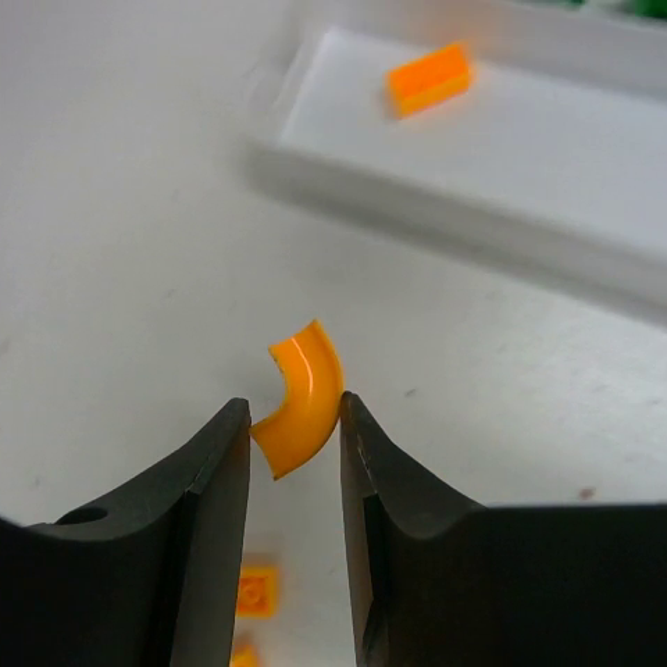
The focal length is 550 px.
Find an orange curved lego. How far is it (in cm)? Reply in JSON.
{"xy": [295, 431], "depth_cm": 13.8}
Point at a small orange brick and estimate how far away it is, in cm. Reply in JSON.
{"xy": [259, 582], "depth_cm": 20.6}
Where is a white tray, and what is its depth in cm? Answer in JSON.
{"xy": [595, 156], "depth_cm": 20.9}
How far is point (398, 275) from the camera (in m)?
0.219
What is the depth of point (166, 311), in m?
0.237
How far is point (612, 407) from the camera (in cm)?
19.6
